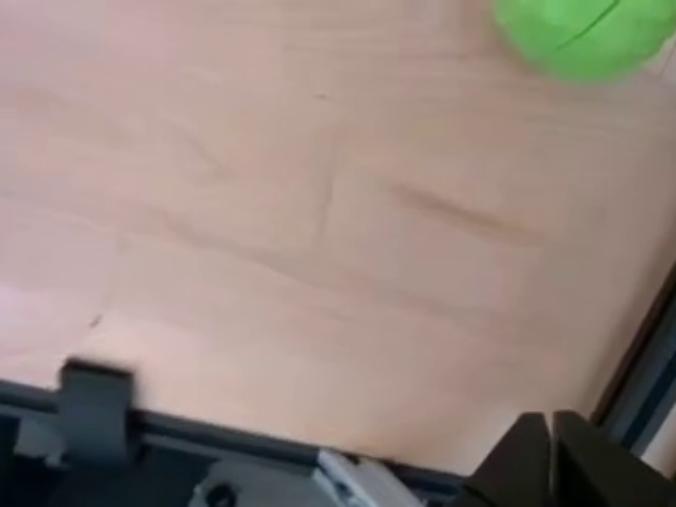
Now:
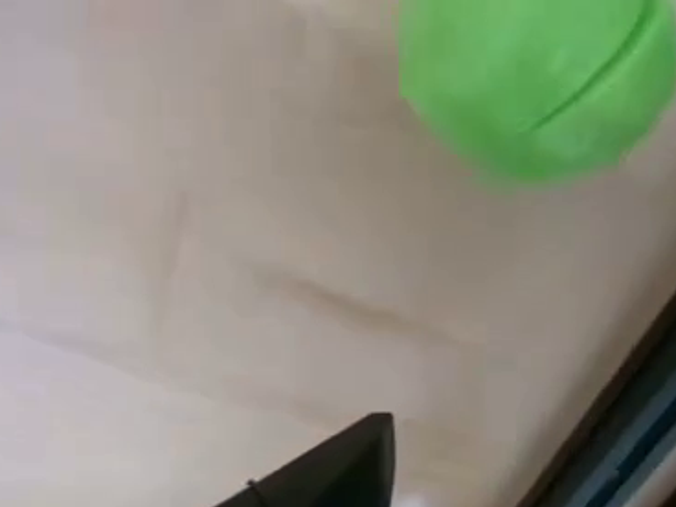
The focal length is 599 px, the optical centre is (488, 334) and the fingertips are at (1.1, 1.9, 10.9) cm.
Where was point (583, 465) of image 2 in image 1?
[657, 339]
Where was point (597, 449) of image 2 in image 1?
[668, 322]
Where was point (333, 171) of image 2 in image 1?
[442, 97]
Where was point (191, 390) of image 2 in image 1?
[344, 293]
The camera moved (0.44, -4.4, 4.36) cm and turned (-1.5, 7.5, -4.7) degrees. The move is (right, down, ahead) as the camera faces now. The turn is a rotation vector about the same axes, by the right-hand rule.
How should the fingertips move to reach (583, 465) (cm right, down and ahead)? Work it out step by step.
Same point in image 1: (657, 339)
Lens distortion: small
Corrected for the turn = (657, 339) rotated by (1.5, -7.5, 4.7) degrees = (575, 334)
Disparity in y = 334 - 465 = -131 px
Pixels from centre = 334 - 334 = 0 px
Depth = (focal length × move down - pixels from centre × move ahead) / disparity = (599 × (-4.4) - 0 × 4.36) / (-131) = (-2635.6 - 0) / (-131) = -2635.6 / (-131) = 20.1 cm
Right of the camera = (x - centre x) × depth / focal length = (583 - 488) × 20.1 / 599 = 3.2 cm
Down from the camera = (y - centre y) × depth / focal length = (465 - 334) × 20.1 / 599 = 4.4 cm
Offset = (right, down, depth) - fingertips = (3.2, 4.4, 20.1) - (1.1, 1.9, 10.9) = (2.1, 2.5, 9.2) cm
Between the fingers? no
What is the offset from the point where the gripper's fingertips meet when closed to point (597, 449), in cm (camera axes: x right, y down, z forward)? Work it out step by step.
Same point in image 1: (668, 322)
Lens distortion: small
Corrected for the turn = (668, 322) rotated by (1.5, -7.5, 4.7) degrees = (586, 318)
Disparity in y = 318 - 449 = -131 px
Pixels from centre = 318 - 334 = -16 px
Depth = (focal length × move down - pixels from centre × move ahead) / disparity = (599 × (-4.4) - (-16) × 4.36) / (-131) = (-2635.6 - (-69.76)) / (-131) = -2565.84 / (-131) = 19.6 cm
Right of the camera = (x - centre x) × depth / focal length = (597 - 488) × 19.6 / 599 = 3.6 cm
Down from the camera = (y - centre y) × depth / focal length = (449 - 334) × 19.6 / 599 = 3.8 cm
Offset = (right, down, depth) - fingertips = (3.6, 3.8, 19.6) - (1.1, 1.9, 10.9) = (2.5, 1.9, 8.7) cm
Between the fingers? no
